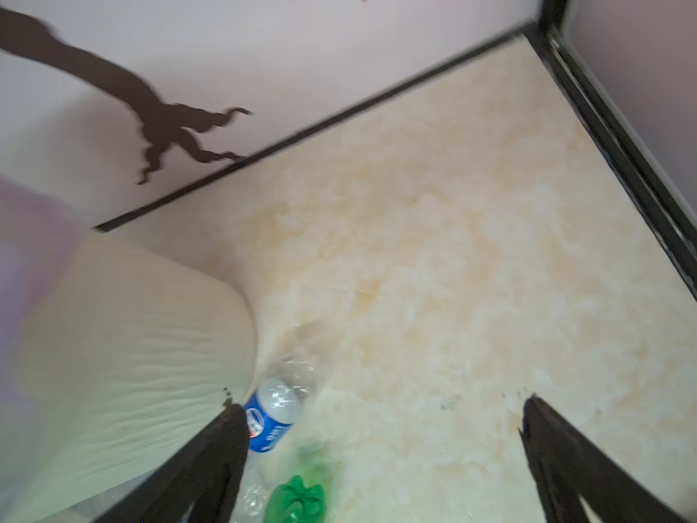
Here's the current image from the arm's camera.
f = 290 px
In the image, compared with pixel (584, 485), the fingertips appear higher.
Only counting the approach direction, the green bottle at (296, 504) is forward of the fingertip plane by 9.2 centimetres.
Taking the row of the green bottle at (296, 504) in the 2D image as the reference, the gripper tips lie above it.
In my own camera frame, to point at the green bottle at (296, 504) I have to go down.
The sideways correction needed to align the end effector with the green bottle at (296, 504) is 8.4 centimetres left.
